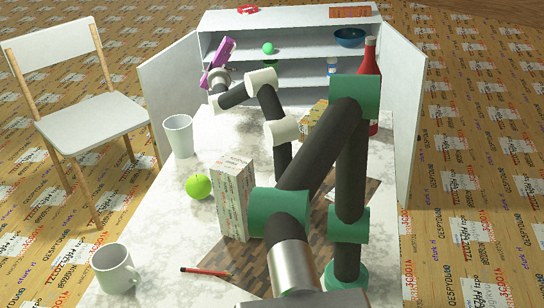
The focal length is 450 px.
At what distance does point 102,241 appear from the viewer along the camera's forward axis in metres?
2.10

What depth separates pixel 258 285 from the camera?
95.3 cm

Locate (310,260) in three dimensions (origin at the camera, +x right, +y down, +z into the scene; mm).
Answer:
(44, 123, 517)

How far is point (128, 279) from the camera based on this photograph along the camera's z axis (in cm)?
95.8

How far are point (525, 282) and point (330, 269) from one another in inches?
48.54

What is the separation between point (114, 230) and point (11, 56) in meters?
0.90

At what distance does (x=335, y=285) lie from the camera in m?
0.90

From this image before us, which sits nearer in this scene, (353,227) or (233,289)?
(353,227)

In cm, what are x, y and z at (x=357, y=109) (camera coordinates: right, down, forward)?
(12.7, -6.6, 66.7)

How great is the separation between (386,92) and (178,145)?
1.17m

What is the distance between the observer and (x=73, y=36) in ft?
6.89

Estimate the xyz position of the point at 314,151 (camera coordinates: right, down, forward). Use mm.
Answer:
(59, -4, 624)

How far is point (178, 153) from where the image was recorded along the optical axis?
133.5 cm

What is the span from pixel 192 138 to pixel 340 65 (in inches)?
50.71

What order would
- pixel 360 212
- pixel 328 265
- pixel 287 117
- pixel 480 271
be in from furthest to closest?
pixel 480 271
pixel 287 117
pixel 328 265
pixel 360 212

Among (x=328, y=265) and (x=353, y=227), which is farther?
(x=328, y=265)

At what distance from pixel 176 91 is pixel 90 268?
867 mm

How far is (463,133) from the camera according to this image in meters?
2.62

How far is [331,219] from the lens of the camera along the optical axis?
815 mm

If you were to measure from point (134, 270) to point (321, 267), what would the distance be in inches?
15.50

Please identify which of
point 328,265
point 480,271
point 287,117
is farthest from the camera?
point 480,271

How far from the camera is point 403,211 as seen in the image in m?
2.13

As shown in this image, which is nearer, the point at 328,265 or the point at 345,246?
the point at 345,246
